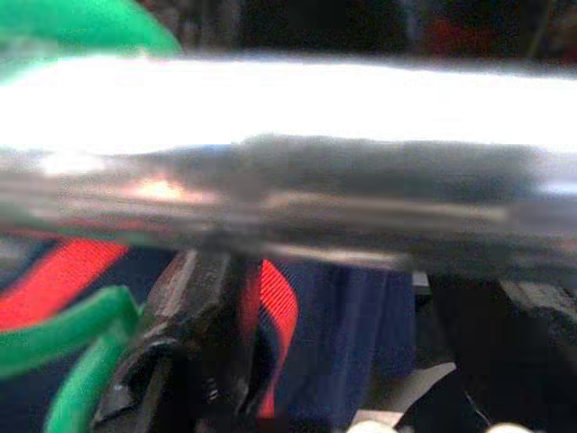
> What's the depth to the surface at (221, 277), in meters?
It's 0.065 meters away.
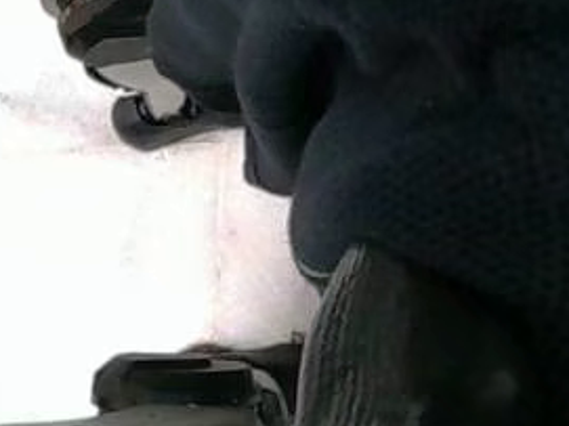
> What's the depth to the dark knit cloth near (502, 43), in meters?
It's 0.058 meters away.
